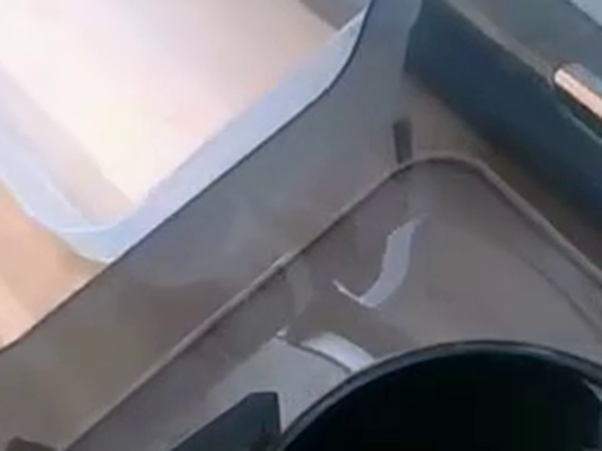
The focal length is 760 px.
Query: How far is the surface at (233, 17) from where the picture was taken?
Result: 29.4 cm
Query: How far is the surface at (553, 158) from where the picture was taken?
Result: 22.1 cm
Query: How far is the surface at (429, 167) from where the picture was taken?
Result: 25.7 cm
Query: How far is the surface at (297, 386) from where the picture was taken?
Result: 23.3 cm
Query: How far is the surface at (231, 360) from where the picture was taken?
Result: 24.0 cm
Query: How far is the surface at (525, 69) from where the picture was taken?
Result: 19.8 cm
